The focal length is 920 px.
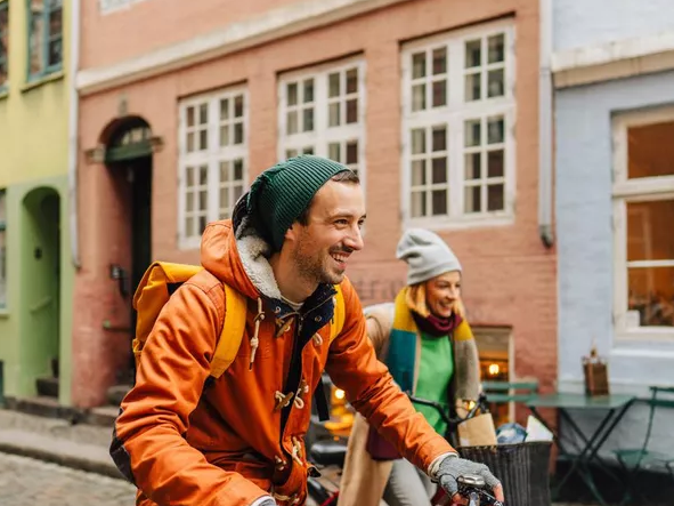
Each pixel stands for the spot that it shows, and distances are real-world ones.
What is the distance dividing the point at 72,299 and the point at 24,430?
2.03 metres

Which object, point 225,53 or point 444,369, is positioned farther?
point 225,53

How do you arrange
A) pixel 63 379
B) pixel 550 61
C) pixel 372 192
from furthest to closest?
1. pixel 63 379
2. pixel 372 192
3. pixel 550 61

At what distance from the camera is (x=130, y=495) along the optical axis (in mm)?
8078

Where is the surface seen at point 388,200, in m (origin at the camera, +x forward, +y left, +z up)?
(8.87, -0.50, 0.51)

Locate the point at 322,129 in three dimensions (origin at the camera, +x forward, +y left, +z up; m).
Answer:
(9.71, 0.16, 1.31)

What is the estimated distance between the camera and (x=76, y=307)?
12.9 m

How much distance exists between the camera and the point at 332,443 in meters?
5.09

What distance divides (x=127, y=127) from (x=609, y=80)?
747 centimetres

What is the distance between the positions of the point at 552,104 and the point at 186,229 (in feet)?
18.1

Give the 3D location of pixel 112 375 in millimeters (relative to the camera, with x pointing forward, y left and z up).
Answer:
(12791, 3118, -1691)

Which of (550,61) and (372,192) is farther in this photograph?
(372,192)

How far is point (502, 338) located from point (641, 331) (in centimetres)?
126

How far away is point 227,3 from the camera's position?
10.8 metres

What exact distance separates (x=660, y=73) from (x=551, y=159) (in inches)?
42.9

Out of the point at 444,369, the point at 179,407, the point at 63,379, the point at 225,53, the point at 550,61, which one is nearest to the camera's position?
the point at 179,407

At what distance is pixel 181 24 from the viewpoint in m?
11.5

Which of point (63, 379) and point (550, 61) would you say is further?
point (63, 379)

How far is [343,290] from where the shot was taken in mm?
2887

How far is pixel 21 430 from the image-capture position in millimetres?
11737

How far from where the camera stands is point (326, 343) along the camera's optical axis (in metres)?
2.69

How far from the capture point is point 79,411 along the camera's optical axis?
12.5 metres

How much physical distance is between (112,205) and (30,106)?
8.25 ft
